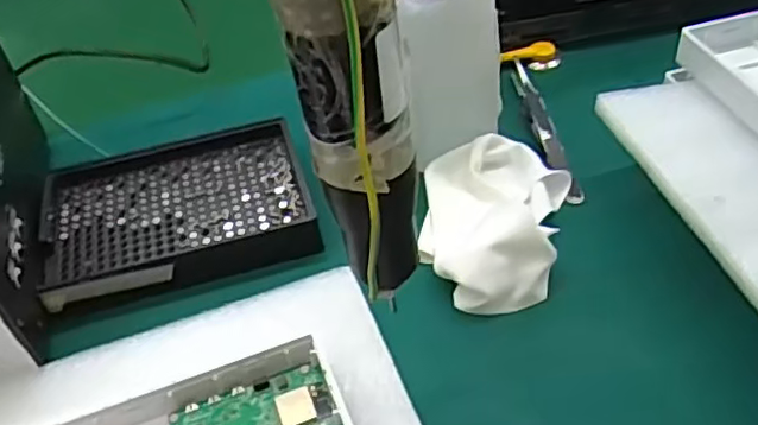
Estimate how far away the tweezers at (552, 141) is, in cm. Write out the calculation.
Opposite edges: (513, 60), (577, 204)
Real span parallel to the image plane ~ 9.0 cm
Apparent span = sqrt((577 - 513)**2 + (204 - 60)**2) = 158 px
Focal length ~ 740 px
Distance = focal length * real span / apparent span = 740 * 9.0 / 158 = 42.2 cm
